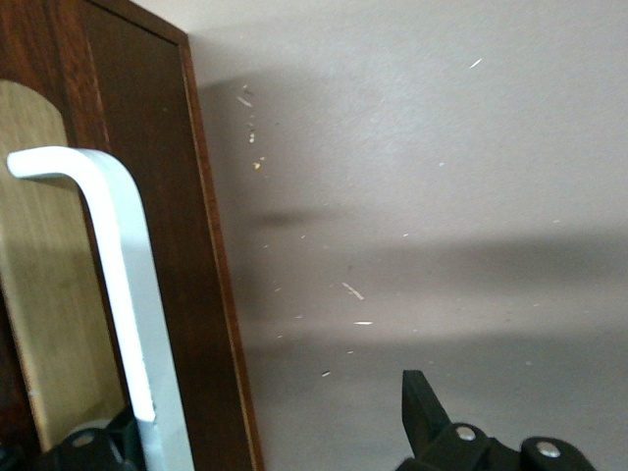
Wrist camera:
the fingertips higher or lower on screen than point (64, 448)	higher
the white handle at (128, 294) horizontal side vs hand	left
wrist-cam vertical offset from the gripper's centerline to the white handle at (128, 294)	5.0 cm up
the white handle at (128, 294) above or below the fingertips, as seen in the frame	above
